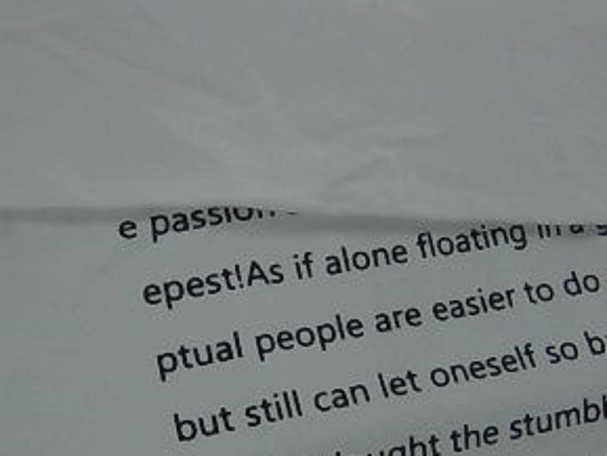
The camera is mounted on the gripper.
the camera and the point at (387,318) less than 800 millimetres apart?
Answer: yep
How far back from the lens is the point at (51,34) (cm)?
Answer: I'd estimate 32.2 centimetres.
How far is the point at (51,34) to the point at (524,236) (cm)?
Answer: It's about 17.8 centimetres.
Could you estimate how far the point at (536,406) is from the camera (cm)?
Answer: The point at (536,406) sits about 34.0 centimetres away.
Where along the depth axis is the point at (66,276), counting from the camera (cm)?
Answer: Maybe 30.2 centimetres.
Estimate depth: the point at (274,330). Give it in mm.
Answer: I'd say 320 millimetres.
